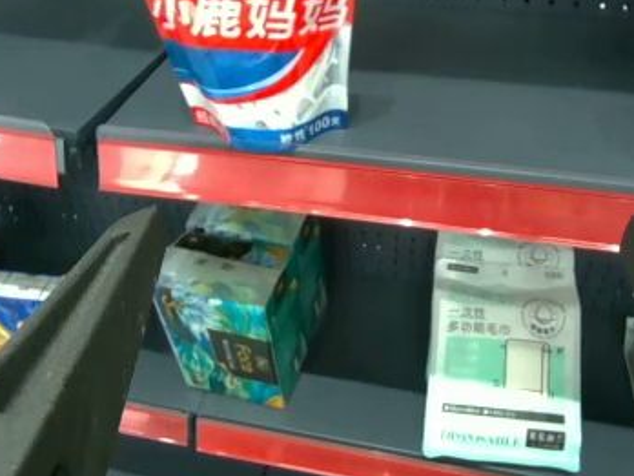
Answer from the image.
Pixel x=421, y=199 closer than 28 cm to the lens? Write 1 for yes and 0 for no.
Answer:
0
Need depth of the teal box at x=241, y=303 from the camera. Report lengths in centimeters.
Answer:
57.6 cm.
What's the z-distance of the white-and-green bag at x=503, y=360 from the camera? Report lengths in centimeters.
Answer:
64.2 cm.
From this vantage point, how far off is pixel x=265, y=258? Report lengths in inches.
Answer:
24.3 in.
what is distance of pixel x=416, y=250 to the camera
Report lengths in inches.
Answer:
31.4 in.
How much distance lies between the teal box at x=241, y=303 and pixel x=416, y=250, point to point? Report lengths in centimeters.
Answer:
30.6 cm.
